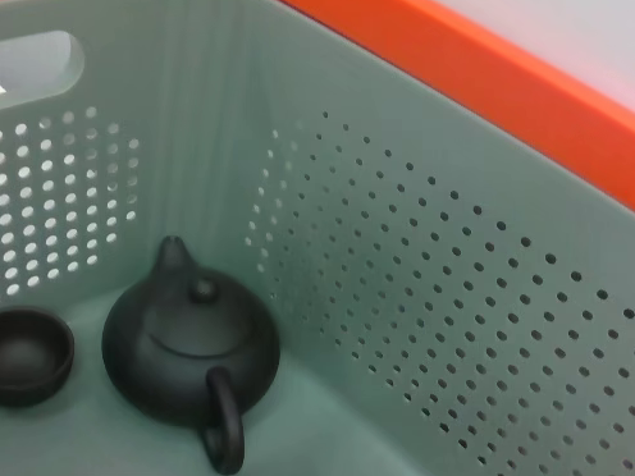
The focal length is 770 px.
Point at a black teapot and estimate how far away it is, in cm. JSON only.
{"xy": [191, 347], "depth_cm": 33.8}
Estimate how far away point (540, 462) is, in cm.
31.2
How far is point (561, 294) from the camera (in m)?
0.28
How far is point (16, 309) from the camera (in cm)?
35.7
